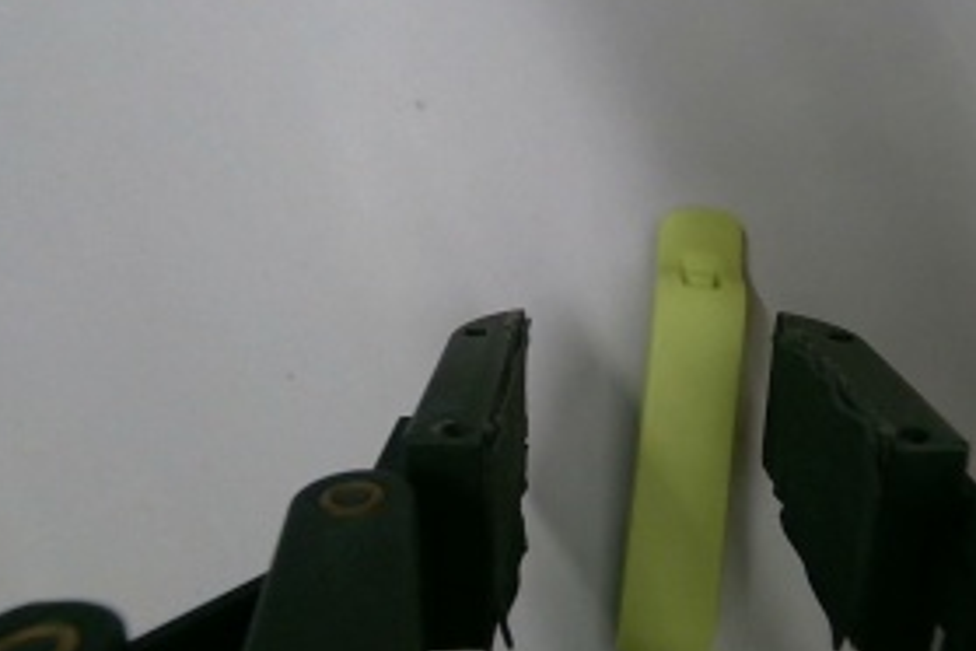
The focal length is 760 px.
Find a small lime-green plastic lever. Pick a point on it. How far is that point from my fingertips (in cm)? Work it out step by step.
Where the fingertips would meet: at (632, 359), depth ~ 11.2 cm
Small lime-green plastic lever: at (683, 456), depth ~ 10.6 cm
Ahead = object depth - fingertip depth = 10.6 - 11.2 = -0.6 cm
Right of the fingertips ~ 0.7 cm
Down from the fingertips ~ 1.3 cm
Straight-line distance = sqrt(ahead**2 + right**2 + down**2) = sqrt((-0.6)**2 + 0.7**2 + 1.3**2) = 1.6 cm
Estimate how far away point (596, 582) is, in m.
0.12
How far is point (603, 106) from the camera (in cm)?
12.5
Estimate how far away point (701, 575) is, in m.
0.10
